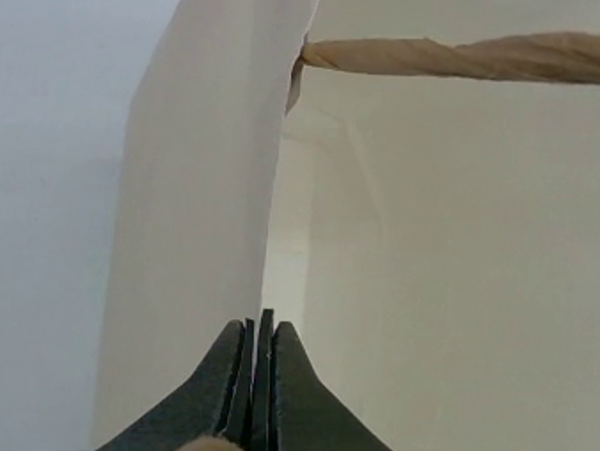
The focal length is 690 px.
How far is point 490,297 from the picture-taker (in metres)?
0.263

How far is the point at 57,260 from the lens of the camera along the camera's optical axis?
47.2 centimetres

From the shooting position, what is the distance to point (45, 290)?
0.466 meters

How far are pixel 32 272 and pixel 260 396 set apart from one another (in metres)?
0.397

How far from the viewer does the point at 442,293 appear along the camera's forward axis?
259 mm

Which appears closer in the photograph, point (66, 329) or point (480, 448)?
point (480, 448)

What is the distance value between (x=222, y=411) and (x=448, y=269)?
177mm

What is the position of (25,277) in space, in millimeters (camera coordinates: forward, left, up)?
(469, 187, -36)

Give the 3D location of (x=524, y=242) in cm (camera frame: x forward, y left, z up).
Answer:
(27.0, -8.8, -0.7)

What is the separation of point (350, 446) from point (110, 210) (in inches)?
16.52

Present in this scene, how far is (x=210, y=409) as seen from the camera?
0.098 m

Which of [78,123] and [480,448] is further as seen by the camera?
[78,123]

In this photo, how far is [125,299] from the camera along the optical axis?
453mm

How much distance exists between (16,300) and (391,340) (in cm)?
31.1

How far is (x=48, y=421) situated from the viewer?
0.441 metres

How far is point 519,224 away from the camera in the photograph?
0.889 ft

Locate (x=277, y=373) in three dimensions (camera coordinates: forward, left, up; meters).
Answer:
(0.117, 0.004, -0.025)

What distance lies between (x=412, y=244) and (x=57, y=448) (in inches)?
11.72

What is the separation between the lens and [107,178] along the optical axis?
488mm

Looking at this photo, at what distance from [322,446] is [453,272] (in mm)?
185
